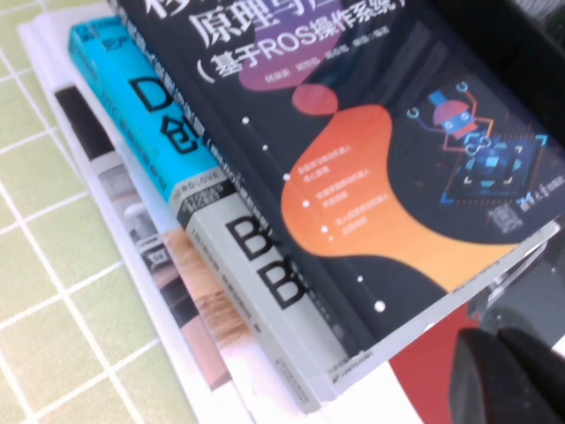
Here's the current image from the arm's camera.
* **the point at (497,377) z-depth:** 9.1cm.
